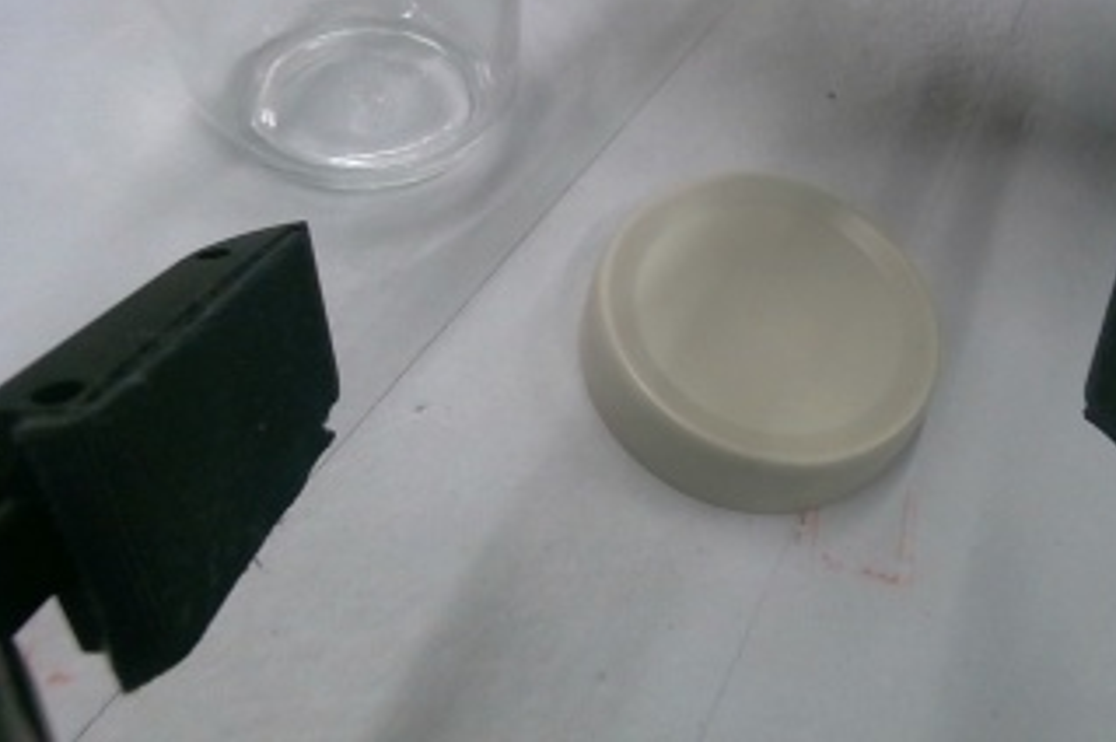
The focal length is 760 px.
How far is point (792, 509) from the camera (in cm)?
16.8
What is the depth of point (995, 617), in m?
0.163
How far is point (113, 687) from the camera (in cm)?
13.1
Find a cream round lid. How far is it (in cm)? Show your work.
Location: (760, 337)
Opposite edges: (614, 238), (900, 452)
Span in the image = √((900 - 614)² + (452 - 238)²) = 357 px
True span ≈ 8.0 cm
Depth = focal length · true span / span in the image = 760 · 8.0 / 357 = 17.0 cm
